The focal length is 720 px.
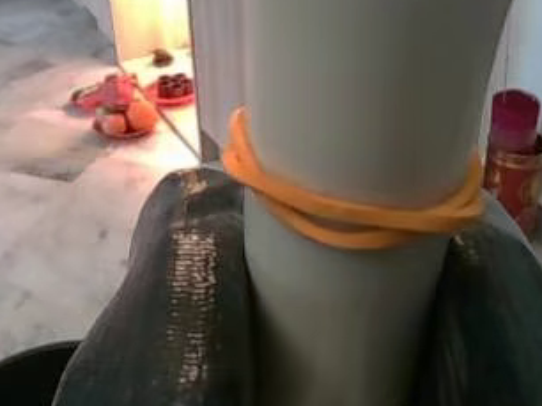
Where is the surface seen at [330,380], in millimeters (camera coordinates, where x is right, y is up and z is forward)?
(6, -18, 76)

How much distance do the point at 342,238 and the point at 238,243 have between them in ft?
0.052

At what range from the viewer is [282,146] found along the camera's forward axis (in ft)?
0.198

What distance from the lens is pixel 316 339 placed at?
0.239 ft

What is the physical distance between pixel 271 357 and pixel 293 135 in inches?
1.09

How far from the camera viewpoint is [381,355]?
0.074 m

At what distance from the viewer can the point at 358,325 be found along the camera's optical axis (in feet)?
0.232

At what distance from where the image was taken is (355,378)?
7.6 centimetres

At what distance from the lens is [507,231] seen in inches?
3.41

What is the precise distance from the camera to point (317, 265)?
0.218ft

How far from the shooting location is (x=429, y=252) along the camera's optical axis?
0.066 m

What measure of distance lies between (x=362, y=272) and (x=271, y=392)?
2.1cm

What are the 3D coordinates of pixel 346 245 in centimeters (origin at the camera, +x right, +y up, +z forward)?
(0.7, -0.4, 6.3)

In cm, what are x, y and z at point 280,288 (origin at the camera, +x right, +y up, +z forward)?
(0.1, -0.8, 7.0)

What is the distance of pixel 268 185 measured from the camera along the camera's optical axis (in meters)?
0.061
